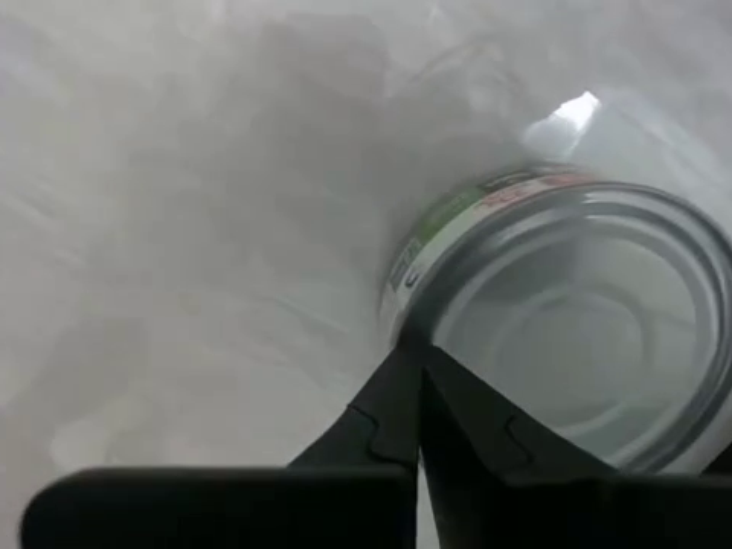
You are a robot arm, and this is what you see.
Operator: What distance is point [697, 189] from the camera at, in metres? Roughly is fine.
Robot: 0.14 m
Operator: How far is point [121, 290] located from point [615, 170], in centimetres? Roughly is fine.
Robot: 14 cm
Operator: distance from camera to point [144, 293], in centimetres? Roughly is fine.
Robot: 13 cm
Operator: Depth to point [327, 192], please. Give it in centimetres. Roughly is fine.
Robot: 13 cm
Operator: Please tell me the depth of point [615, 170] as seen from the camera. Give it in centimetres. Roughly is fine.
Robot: 13 cm
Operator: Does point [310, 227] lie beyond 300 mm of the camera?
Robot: nope
